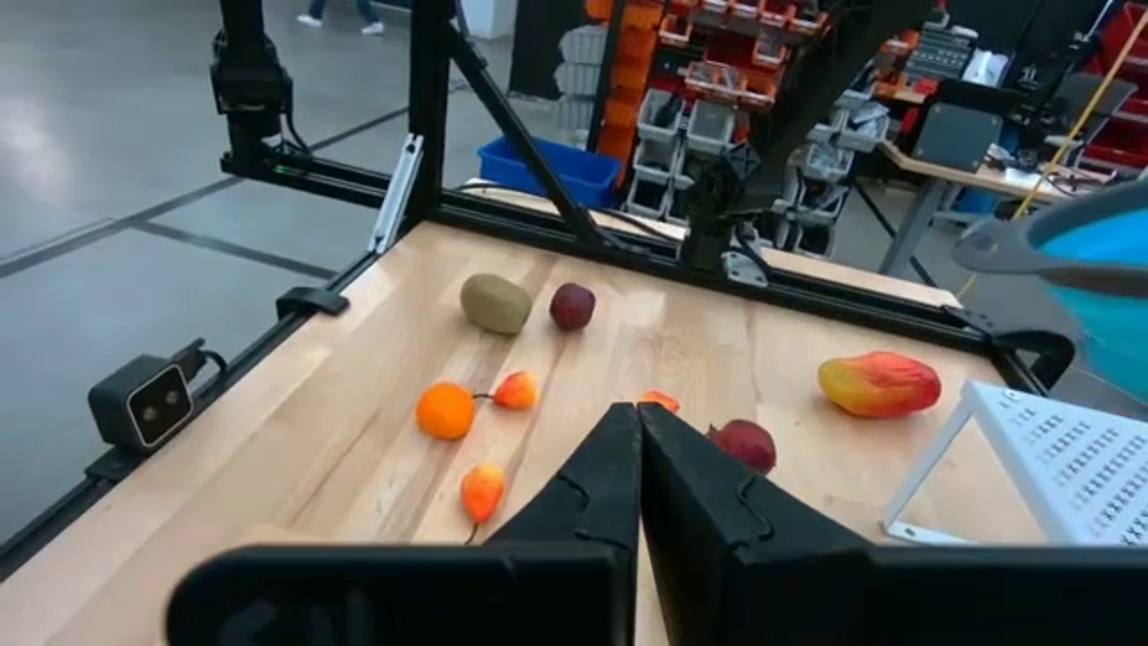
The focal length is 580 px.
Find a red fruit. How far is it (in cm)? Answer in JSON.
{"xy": [743, 438], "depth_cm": 44.1}
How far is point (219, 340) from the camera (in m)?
1.743
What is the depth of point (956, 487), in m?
0.492
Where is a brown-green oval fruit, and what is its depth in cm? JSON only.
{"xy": [495, 302], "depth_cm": 54.8}
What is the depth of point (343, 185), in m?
0.754
